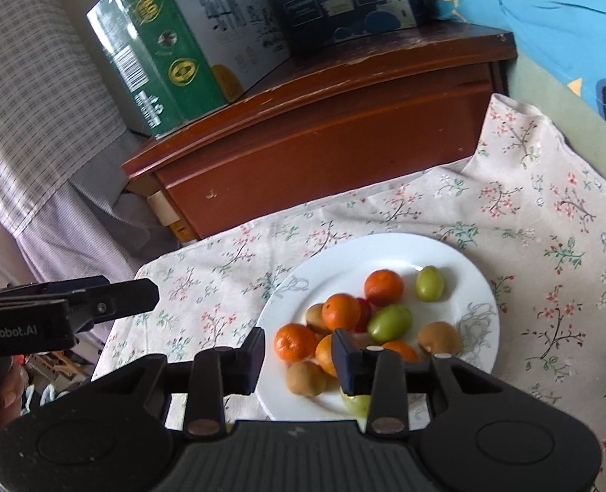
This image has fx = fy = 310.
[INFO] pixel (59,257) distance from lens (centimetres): 52
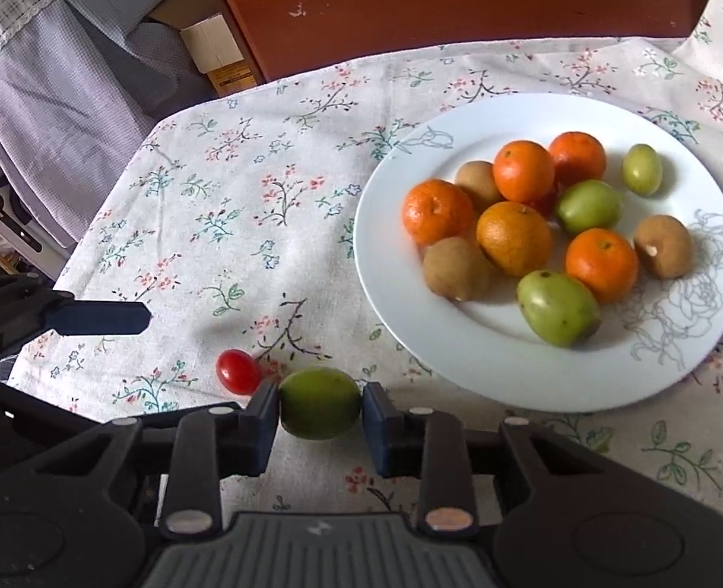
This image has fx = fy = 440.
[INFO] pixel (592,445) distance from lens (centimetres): 15
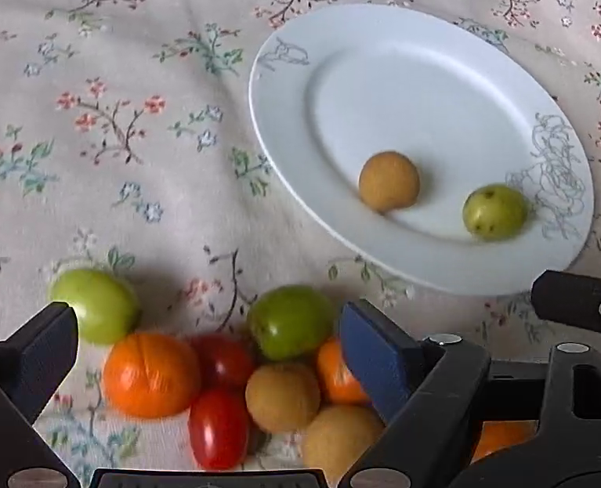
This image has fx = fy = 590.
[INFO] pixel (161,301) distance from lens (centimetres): 23
